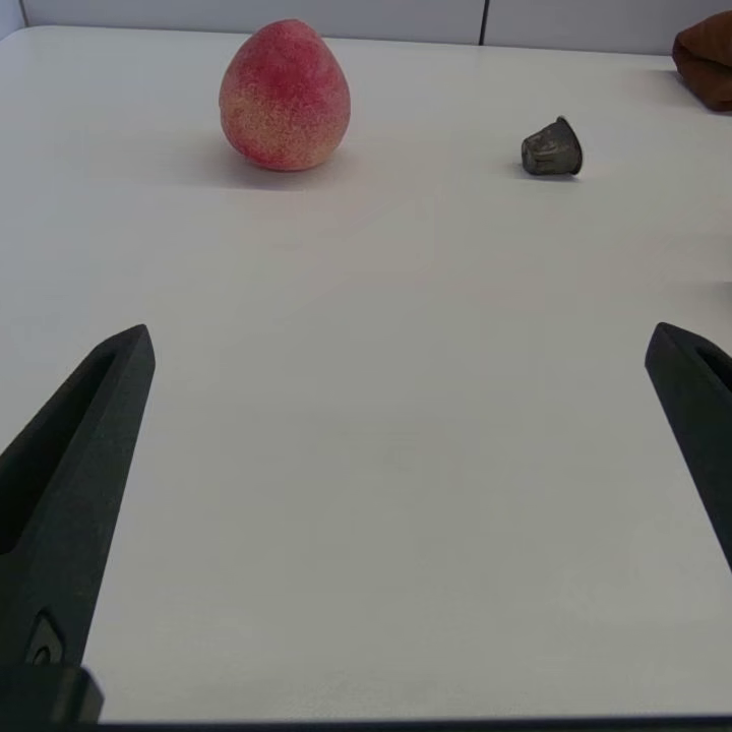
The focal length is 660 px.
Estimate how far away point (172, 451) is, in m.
0.229
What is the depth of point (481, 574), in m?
0.197
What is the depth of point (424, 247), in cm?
33.3
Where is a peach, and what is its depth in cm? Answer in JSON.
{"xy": [284, 93], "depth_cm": 34.3}
